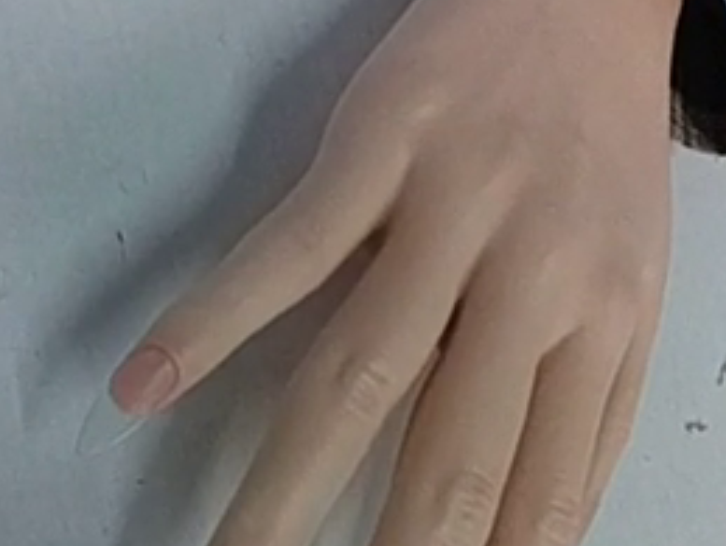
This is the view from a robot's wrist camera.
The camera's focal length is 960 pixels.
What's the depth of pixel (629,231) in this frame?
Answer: 17.4 cm
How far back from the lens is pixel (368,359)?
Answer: 14.5 cm
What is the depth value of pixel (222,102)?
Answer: 18.8 cm
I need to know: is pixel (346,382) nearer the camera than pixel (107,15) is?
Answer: yep
